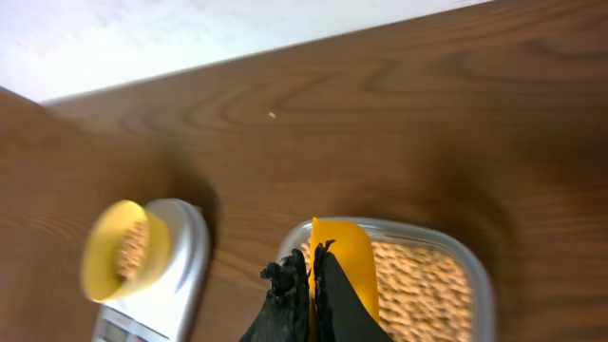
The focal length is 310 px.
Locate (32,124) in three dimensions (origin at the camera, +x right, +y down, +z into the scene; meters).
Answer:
(-0.790, -0.131, 0.900)

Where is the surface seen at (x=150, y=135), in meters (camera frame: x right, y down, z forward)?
(-0.281, -0.063, 0.574)

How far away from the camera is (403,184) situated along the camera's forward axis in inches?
12.51

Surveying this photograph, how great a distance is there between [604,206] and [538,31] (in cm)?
18.2

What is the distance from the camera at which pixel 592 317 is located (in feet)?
0.719

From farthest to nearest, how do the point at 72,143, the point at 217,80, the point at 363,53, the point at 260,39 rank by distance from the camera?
the point at 72,143
the point at 217,80
the point at 260,39
the point at 363,53

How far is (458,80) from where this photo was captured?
33.0cm

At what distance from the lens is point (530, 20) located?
0.316 metres

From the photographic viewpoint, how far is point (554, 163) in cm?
26.2

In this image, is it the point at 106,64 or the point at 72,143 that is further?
the point at 72,143

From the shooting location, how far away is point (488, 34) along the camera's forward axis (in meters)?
0.332

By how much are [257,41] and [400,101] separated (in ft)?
0.837

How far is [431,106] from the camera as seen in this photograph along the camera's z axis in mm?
333

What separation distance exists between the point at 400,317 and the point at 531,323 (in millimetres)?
99

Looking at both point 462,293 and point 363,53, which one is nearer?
point 462,293

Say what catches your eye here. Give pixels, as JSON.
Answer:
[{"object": "yellow scoop", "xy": [347, 261]}]

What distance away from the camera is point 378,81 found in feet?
1.238

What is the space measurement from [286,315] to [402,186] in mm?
275
